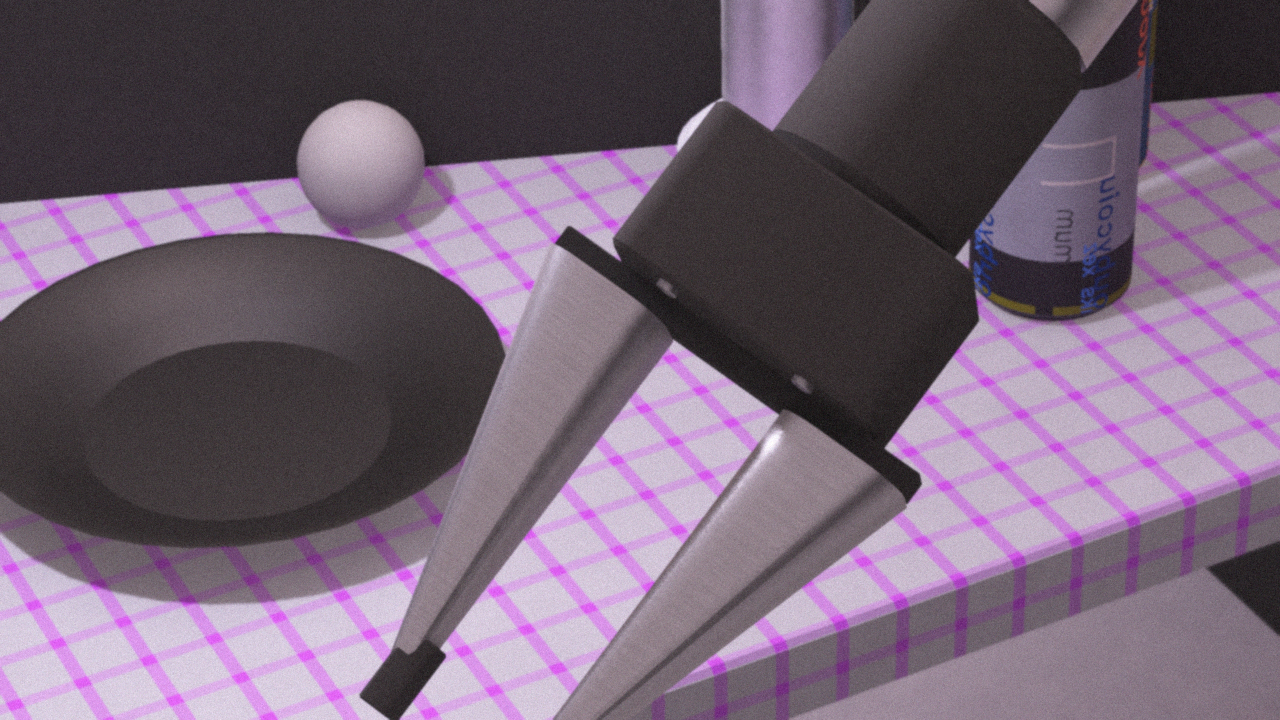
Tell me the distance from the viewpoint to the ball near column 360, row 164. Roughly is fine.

48 in

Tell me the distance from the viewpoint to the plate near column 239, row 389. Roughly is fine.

45 in

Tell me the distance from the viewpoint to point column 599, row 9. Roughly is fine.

49 in

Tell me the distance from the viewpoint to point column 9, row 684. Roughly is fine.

41 in

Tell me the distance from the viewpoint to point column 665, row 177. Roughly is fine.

29 in

